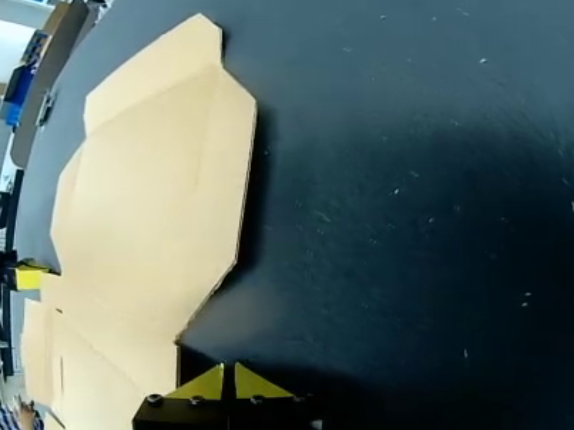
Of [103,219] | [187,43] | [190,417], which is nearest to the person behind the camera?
[190,417]

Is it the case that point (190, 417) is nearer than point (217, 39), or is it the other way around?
point (190, 417)

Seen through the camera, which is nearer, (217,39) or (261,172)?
(261,172)

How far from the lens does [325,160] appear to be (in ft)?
0.324

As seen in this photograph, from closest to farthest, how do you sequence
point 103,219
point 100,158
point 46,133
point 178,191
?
point 178,191, point 103,219, point 100,158, point 46,133

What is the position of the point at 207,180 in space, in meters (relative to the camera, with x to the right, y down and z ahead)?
(-0.034, -0.015, 0.125)

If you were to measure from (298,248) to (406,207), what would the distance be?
0.122 feet

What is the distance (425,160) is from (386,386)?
65 millimetres

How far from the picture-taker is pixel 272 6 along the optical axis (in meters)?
0.130

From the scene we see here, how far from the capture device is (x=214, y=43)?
14.6cm

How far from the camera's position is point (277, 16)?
126mm

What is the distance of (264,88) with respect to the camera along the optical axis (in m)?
0.120

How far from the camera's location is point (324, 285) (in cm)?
9.0

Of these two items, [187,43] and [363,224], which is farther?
[187,43]

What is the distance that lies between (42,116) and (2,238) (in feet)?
2.807

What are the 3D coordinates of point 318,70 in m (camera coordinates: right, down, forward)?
(0.014, -0.056, 0.107)

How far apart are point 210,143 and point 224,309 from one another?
0.238 feet

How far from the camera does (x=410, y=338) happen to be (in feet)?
0.239

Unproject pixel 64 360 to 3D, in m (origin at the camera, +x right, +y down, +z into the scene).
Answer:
(-0.207, 0.133, 0.201)

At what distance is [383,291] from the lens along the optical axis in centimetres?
8.0

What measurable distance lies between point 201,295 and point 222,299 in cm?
1.1

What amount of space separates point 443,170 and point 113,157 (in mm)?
207

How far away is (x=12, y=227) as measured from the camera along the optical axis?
87.9 cm
